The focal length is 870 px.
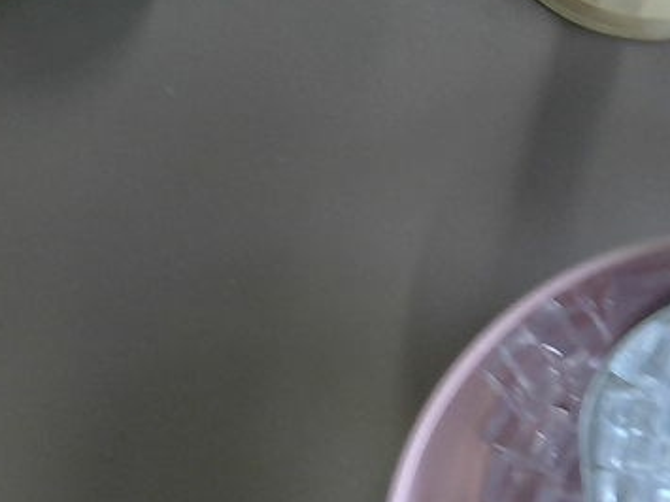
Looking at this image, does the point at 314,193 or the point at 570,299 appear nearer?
the point at 570,299

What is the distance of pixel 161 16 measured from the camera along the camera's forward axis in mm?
354

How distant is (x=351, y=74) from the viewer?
1.154 ft

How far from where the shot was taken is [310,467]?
0.343 meters

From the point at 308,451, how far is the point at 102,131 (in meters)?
0.148

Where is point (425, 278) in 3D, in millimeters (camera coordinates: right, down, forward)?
(36, 11, 347)

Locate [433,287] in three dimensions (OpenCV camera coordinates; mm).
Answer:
(39, 15, 346)

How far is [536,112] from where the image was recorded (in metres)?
0.350

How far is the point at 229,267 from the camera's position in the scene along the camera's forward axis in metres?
0.349

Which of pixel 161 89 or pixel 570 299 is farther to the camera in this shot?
pixel 161 89

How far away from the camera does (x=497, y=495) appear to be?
0.319 m

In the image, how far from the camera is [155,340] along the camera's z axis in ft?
1.140

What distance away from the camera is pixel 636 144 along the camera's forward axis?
34.8cm

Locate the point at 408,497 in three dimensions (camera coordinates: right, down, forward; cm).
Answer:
(2.1, 7.1, 24.8)

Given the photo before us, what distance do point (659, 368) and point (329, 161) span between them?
0.156 m

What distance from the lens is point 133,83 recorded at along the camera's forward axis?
0.353 meters

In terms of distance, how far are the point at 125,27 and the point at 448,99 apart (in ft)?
0.419

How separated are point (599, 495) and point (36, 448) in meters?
0.214

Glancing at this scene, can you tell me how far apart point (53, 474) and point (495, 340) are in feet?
0.632

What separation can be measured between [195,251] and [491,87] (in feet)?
0.441
